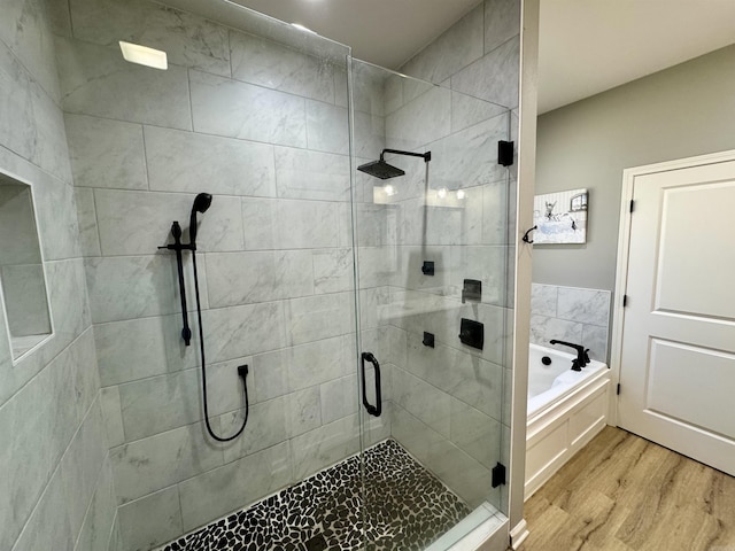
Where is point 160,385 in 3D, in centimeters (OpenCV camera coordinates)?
(-102, 54, 140)

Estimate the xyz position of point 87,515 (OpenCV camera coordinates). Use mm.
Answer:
(-971, 835, 994)

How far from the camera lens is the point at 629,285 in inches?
87.6

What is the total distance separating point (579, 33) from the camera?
62.6 inches

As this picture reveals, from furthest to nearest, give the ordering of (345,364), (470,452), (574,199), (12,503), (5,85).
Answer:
(574,199)
(345,364)
(470,452)
(5,85)
(12,503)

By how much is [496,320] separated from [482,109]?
102 centimetres

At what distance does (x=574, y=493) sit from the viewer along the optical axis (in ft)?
5.81

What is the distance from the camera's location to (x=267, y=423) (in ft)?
5.55

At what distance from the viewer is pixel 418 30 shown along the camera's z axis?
1479 mm

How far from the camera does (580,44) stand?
1676 millimetres

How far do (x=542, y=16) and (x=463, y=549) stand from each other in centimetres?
264

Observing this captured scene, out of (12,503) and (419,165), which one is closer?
(12,503)

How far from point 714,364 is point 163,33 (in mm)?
3669

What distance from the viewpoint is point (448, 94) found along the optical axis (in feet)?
4.89

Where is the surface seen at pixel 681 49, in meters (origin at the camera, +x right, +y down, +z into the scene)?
(1.91, -1.38, 1.75)

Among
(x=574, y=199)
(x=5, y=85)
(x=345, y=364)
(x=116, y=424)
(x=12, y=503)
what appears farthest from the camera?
(x=574, y=199)

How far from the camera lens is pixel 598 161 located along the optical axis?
2.31 meters

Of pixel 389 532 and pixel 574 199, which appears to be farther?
pixel 574 199

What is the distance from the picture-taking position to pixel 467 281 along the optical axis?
1570 mm

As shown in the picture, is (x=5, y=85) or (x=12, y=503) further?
(x=5, y=85)

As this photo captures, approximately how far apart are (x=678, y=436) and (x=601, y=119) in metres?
2.43

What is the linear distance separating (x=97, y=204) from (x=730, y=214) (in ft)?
11.3

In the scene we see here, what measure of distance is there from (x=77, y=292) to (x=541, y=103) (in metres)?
3.29
